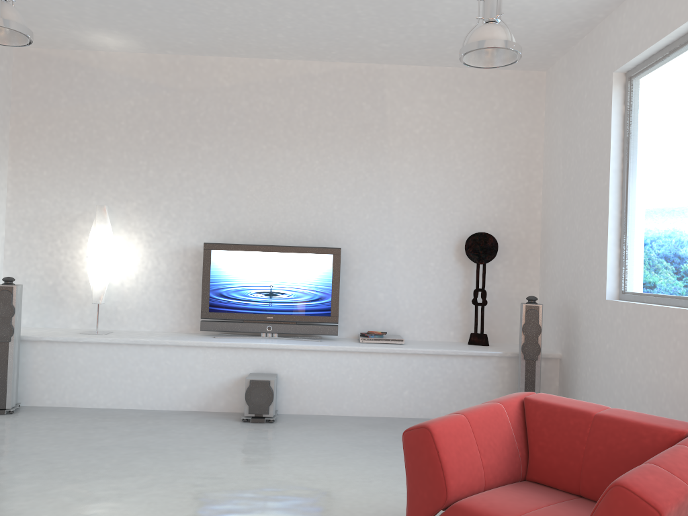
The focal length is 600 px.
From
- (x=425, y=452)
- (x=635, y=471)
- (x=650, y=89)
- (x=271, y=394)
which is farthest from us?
(x=271, y=394)

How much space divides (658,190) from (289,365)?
3370 millimetres

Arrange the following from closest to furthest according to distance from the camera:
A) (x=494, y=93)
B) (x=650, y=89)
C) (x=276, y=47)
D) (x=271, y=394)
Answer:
(x=650, y=89) < (x=271, y=394) < (x=276, y=47) < (x=494, y=93)

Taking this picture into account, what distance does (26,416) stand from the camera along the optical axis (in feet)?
16.7

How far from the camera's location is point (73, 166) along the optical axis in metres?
6.09

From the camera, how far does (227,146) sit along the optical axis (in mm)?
6134

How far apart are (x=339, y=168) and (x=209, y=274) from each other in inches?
67.1

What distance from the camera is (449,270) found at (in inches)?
243

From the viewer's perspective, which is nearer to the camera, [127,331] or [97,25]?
[97,25]

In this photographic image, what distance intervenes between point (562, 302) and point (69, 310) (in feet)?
16.0

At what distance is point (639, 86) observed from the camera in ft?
15.0

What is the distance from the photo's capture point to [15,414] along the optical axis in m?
5.14

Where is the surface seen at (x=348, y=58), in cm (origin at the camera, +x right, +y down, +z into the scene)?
(4, -203, 605)

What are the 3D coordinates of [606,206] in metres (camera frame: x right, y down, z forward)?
(2.09, -0.41, 4.75)

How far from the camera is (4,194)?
603cm

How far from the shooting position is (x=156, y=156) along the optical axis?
6.12 m

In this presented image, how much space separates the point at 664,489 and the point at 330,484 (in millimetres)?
2190

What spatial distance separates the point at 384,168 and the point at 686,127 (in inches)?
114

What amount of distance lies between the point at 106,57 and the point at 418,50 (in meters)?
3.18

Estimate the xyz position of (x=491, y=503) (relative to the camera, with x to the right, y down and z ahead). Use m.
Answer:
(0.63, 1.04, 2.53)

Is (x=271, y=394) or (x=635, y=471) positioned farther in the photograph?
(x=271, y=394)

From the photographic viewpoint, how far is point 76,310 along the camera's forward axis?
6.07m
